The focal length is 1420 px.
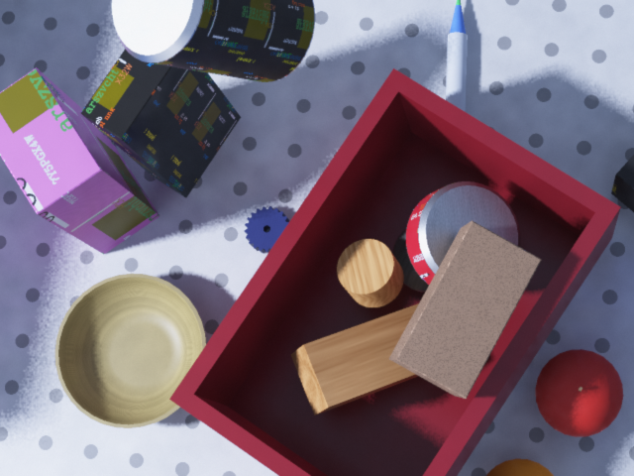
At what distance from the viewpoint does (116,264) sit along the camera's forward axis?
120.4cm

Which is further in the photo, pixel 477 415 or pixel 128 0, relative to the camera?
pixel 477 415

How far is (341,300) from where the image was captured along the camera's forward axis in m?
1.166

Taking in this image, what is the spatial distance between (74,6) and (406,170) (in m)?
0.333

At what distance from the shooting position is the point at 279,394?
45.63 inches

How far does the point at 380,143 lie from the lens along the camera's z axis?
1.114 metres

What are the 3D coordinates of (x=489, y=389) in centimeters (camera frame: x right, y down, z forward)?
(12.4, 10.9, 101.8)

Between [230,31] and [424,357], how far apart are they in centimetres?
29.3

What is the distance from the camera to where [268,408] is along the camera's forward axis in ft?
3.800

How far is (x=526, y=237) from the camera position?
45.39 inches

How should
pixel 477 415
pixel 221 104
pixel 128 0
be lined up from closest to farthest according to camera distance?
pixel 128 0, pixel 477 415, pixel 221 104

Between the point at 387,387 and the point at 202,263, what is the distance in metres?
0.194

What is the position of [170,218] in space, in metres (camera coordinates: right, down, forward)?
(-0.124, -0.016, 1.205)

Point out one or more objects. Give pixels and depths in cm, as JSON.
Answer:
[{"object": "gear", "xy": [262, 225], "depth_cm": 117.8}, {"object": "bowl", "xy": [128, 349], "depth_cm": 118.4}, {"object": "marker", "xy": [457, 60], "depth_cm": 117.6}]

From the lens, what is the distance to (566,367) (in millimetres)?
1075

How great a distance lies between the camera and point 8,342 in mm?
1205

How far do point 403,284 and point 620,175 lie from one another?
0.199 m

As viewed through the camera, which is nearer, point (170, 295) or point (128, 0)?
point (128, 0)
